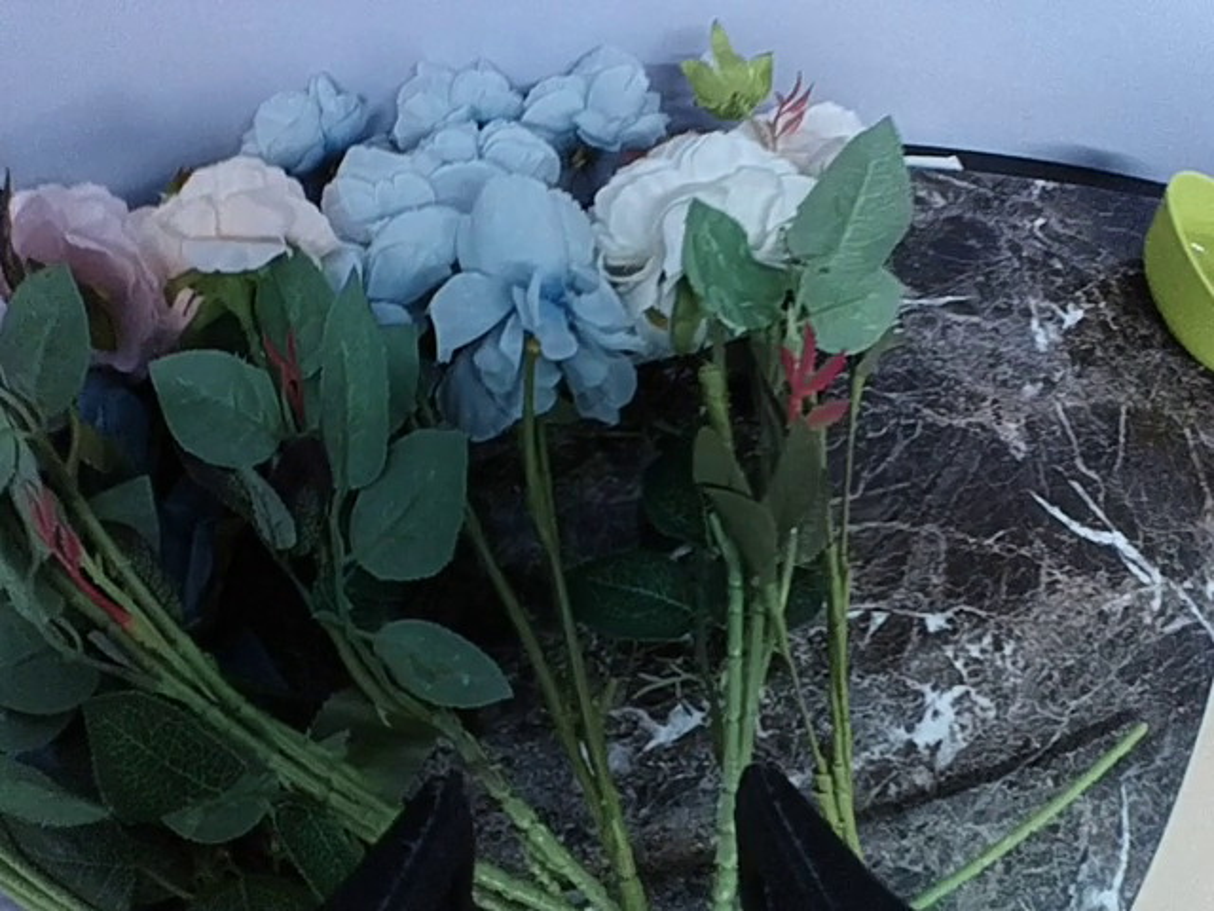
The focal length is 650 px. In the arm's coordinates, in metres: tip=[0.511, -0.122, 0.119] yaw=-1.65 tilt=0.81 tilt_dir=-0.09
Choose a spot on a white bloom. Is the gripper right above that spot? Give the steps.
White bloom: at (238, 213)
Spot straight below the gripper: (600, 759)
Offset right in the picture ~ -0.106 m
Offset up in the picture ~ 0.145 m
Picture right, in the arm's axes = (cos(yaw), sin(yaw)) = (cos(-1.65), sin(-1.65)) = (-0.079, -0.997)
Picture up, in the arm's axes = (-sin(yaw), cos(yaw)) = (0.997, -0.079)
Move = offset right * picture right + offset up * picture up = -0.106 * (-0.079, -0.997) + 0.145 * (0.997, -0.079) = (0.153, 0.094) m
Goal = tip + move = (0.511, -0.122) + (0.153, 0.094) = (0.664, -0.028) m
Distance to move = sqrt(0.153**2 + 0.094**2) = 0.180 m
Lined up (within 0.02 m)? 0.180 >= 0.02, so no
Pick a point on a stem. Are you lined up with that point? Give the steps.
Stem: at (1044, 817)
Spot straight below the gripper: (600, 759)
Offset right in the picture ~ 0.155 m
Offset up in the picture ~ -0.039 m
Picture right, in the arm's axes = (cos(yaw), sin(yaw)) = (cos(-1.65), sin(-1.65)) = (-0.079, -0.997)
Picture up, in the arm's axes = (-sin(yaw), cos(yaw)) = (0.997, -0.079)
Move = offset right * picture right + offset up * picture up = 0.155 * (-0.079, -0.997) + (-0.039) * (0.997, -0.079) = (-0.051, -0.151) m
Goal = tip + move = (0.511, -0.122) + (-0.051, -0.151) = (0.460, -0.273) m
Distance to move = sqrt((-0.051)**2 + (-0.151)**2) = 0.159 m
Lined up (within 0.02 m)? 0.159 >= 0.02, so no
